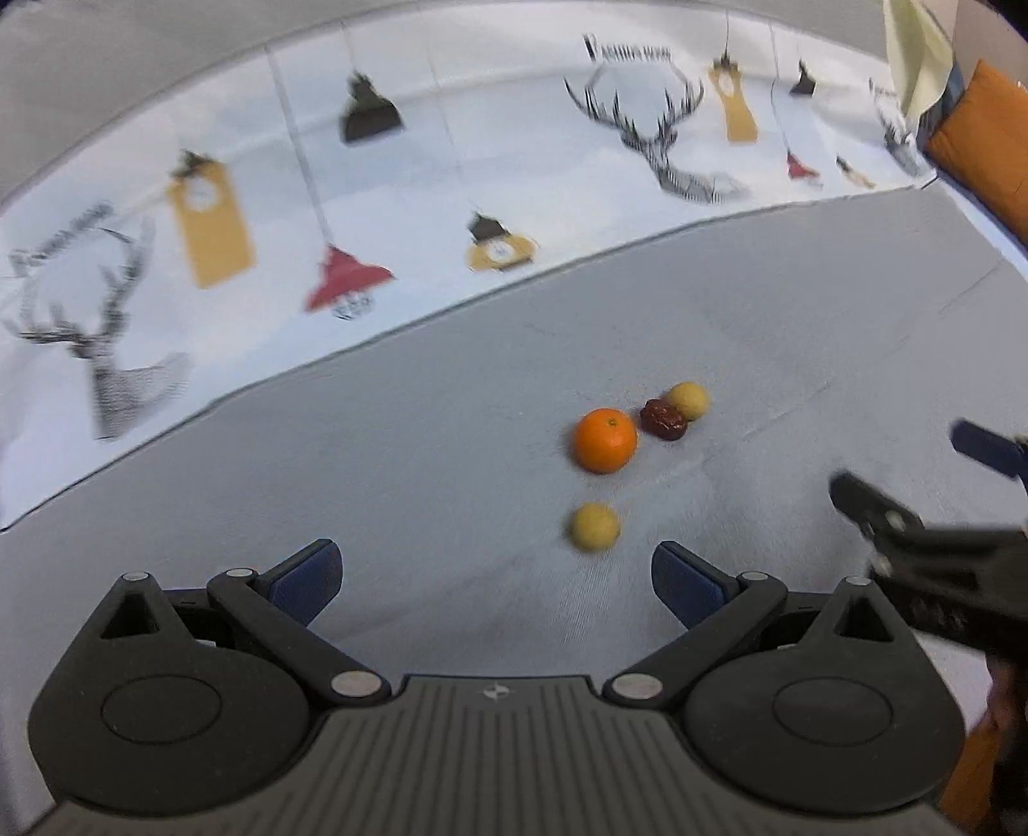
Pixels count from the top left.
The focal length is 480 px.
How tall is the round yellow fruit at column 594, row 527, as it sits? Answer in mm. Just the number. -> 16
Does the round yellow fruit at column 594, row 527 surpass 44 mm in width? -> no
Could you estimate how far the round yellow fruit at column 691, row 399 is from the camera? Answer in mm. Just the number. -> 288
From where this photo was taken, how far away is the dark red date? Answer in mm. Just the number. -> 285
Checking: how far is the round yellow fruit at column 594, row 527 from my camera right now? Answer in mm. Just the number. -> 244
